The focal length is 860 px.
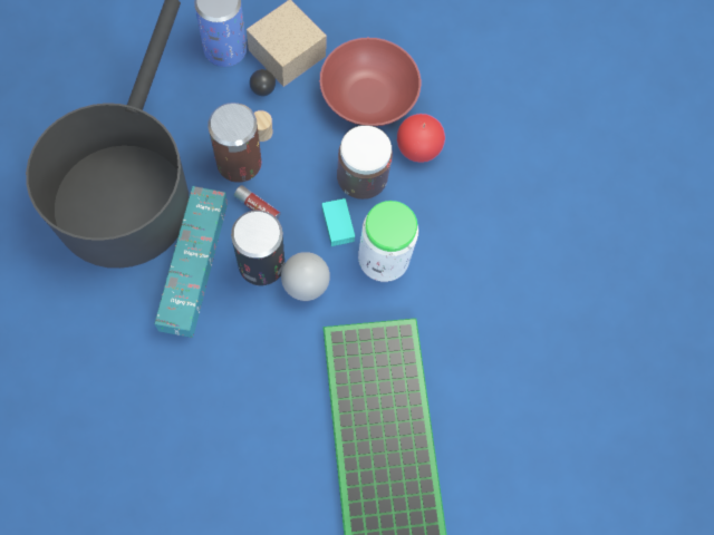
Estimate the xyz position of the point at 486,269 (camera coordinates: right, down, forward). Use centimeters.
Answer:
(18.7, 0.2, 122.9)

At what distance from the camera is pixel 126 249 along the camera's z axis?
113.8cm

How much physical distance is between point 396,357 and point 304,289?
0.512ft

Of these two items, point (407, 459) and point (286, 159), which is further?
point (286, 159)

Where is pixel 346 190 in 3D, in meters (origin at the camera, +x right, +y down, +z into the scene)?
(-0.015, -0.112, 1.240)

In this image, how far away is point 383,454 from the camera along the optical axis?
3.662 feet

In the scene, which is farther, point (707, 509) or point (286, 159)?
point (286, 159)

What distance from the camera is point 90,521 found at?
3.563 ft

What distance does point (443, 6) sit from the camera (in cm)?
137.8

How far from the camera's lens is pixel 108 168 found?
1.247 m

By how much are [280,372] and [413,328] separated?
0.629 ft

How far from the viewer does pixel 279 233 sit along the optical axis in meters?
1.100

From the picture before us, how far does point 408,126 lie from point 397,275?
0.716 feet

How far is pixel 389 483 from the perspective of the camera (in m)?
1.107

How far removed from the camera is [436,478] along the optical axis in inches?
43.78

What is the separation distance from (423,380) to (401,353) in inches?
1.84
